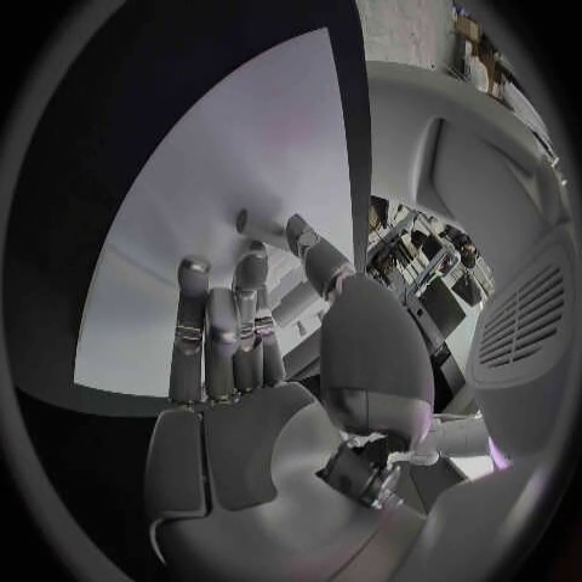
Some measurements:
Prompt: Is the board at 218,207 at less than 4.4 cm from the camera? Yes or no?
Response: No.

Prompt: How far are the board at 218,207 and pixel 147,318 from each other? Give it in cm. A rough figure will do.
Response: 10 cm.

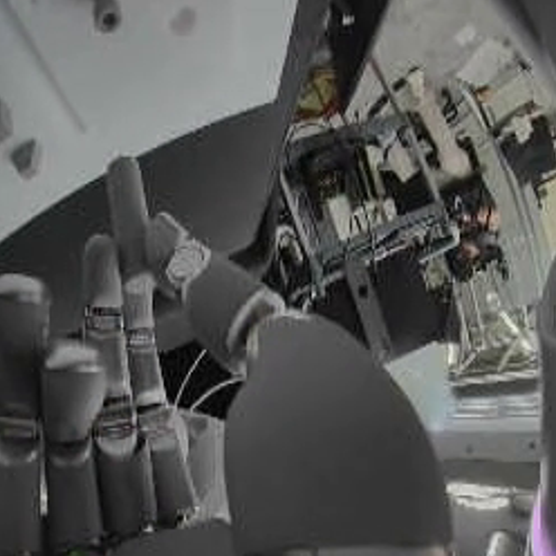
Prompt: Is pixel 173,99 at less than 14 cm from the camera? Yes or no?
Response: No.

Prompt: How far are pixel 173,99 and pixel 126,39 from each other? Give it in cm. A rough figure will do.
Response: 7 cm.

